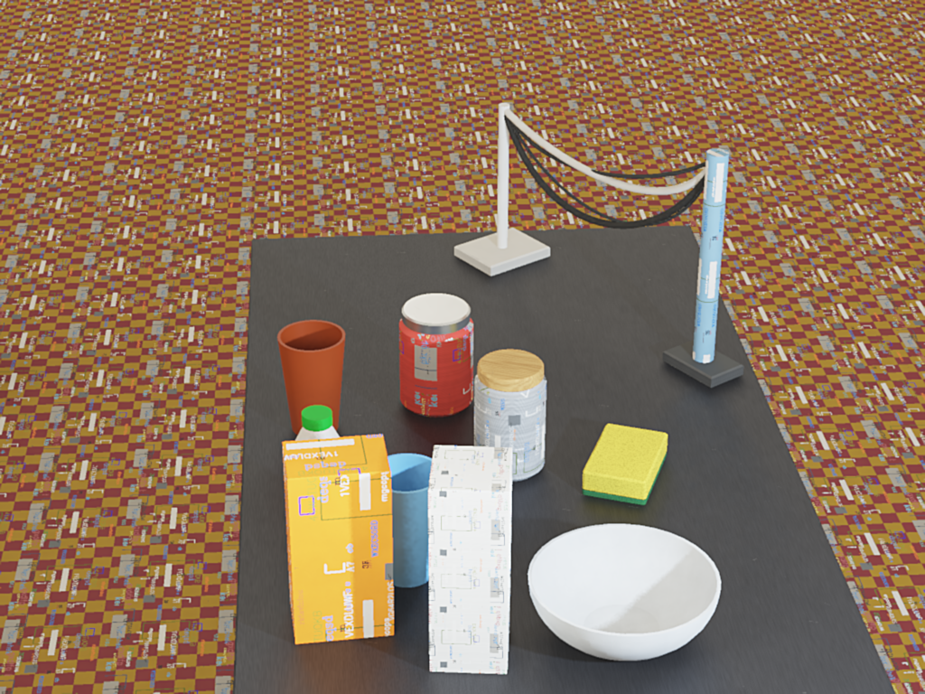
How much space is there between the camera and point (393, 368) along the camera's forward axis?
7.276 feet

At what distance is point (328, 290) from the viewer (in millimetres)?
2394

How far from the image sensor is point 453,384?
2.097m

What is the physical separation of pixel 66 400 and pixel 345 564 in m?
1.881

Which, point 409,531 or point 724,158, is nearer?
point 409,531

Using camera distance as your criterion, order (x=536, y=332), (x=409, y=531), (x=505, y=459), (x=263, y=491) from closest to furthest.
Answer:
(x=505, y=459) < (x=409, y=531) < (x=263, y=491) < (x=536, y=332)

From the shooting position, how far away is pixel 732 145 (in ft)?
15.008

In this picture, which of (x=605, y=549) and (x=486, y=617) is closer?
(x=486, y=617)

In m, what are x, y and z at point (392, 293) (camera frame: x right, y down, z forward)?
(-0.088, -0.068, 2.388)

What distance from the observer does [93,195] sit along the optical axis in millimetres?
4308

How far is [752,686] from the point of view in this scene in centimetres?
170.4

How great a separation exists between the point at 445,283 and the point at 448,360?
1.134ft

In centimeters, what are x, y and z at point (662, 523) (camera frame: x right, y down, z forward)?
(20.4, 18.0, 193.4)

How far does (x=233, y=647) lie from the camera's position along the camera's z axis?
2.849 meters

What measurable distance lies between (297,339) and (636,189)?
442mm

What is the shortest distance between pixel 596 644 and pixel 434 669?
0.494 ft

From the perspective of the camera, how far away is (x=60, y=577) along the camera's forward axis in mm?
3005
